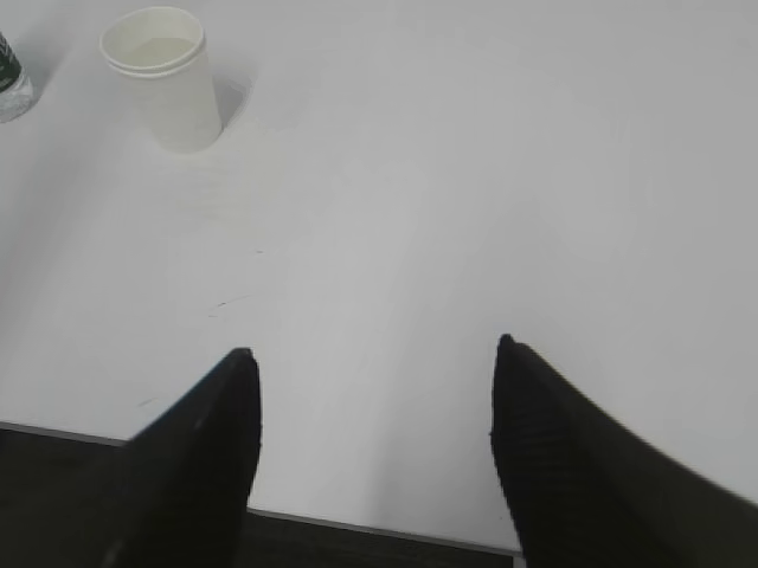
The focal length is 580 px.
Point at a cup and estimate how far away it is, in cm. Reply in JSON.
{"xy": [161, 76], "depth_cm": 40.1}
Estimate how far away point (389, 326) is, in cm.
38.3
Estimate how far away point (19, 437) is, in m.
0.36
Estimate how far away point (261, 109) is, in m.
0.52
